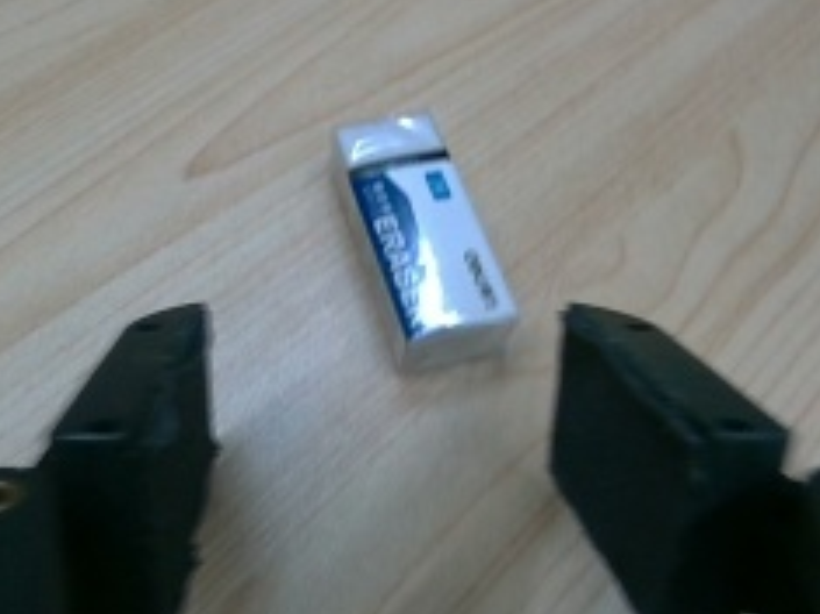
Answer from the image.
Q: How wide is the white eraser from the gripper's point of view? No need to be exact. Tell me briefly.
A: About 2cm across.
